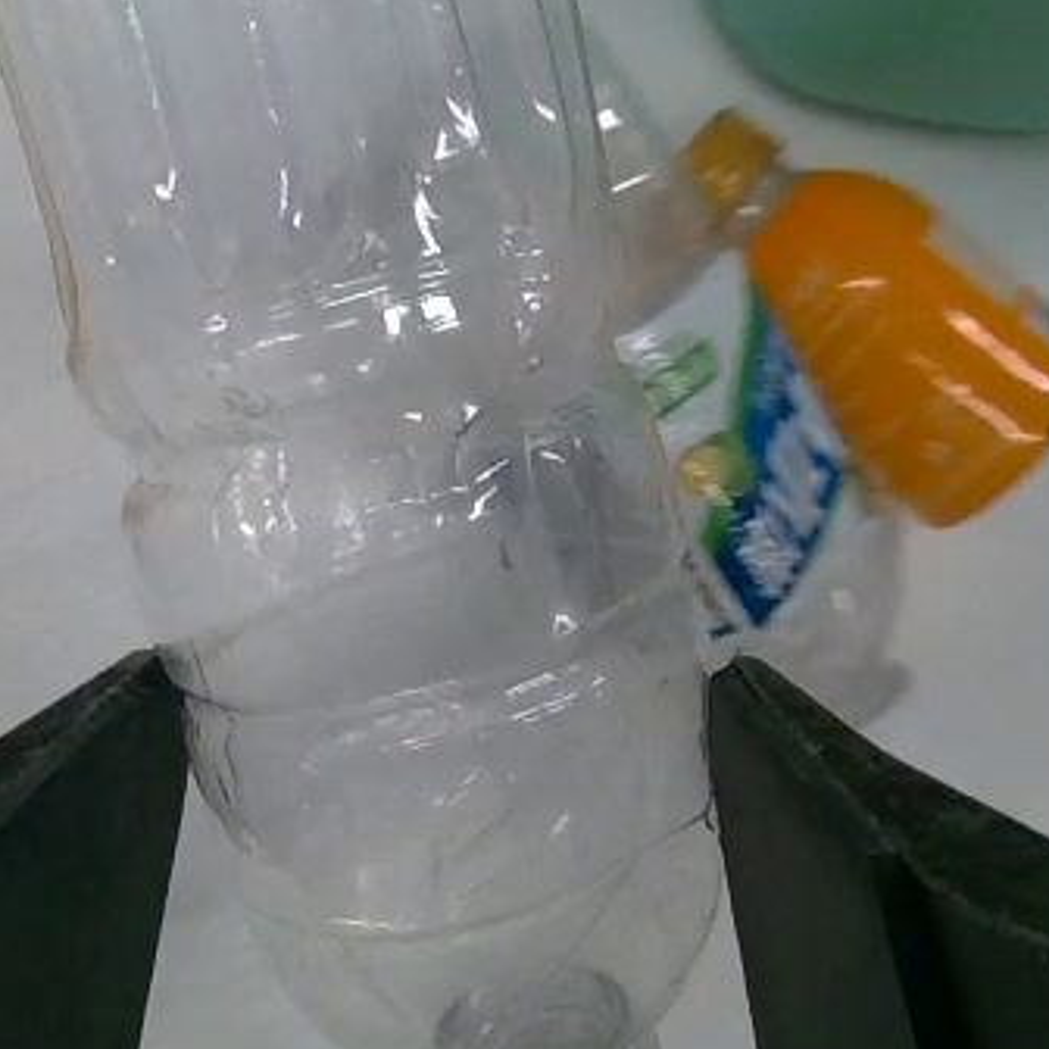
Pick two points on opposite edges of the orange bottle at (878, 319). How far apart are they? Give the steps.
True span: about 11.5 cm
Edges: (686, 152), (1039, 460)
Apparent span = sqrt((1039 - 686)^2 + (460 - 152)^2) = 468 px
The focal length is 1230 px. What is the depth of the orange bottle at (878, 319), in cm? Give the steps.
Depth = focal length * true span / apparent span = 1230 * 11.5 / 468 = 30.2 cm
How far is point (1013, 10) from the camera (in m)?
0.31
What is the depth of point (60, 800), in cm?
10.6
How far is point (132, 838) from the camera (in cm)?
12.5
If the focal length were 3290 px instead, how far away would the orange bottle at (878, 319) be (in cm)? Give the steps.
Depth = focal length * true span / apparent span = 3290 * 11.5 / 468 = 80.8 cm
